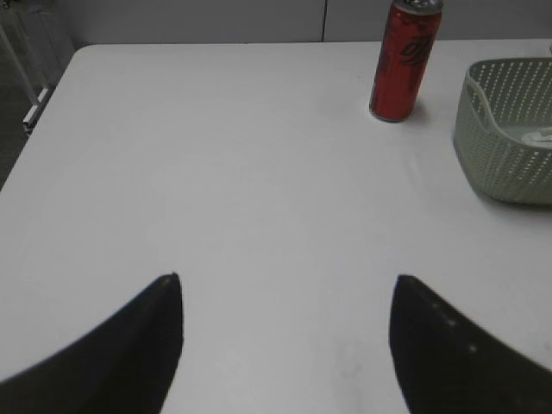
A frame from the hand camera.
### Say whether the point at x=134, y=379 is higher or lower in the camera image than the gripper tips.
In the camera image, the point at x=134, y=379 appears lower than the gripper tips.

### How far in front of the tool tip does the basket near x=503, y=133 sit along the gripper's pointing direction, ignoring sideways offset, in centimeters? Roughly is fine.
That'd be 30cm.

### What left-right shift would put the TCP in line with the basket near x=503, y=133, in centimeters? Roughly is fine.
I'd say 21cm to the right.

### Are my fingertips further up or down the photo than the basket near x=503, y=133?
The fingertips are further down in the photo.

